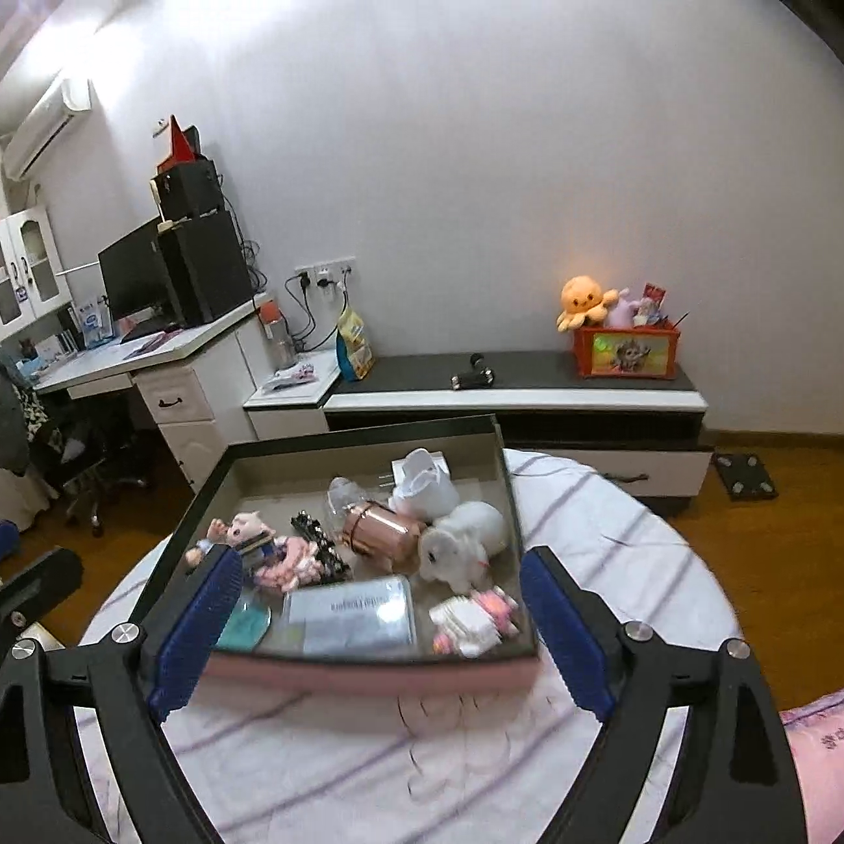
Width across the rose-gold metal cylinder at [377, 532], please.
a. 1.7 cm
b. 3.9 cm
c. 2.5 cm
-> b.
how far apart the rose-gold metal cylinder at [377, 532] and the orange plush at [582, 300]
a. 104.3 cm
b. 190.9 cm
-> a.
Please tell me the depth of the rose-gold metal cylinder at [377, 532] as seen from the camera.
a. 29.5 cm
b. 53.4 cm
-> a.
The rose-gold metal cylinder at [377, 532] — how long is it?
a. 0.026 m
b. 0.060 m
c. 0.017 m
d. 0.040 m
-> b.
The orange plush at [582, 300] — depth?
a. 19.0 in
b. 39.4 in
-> b.
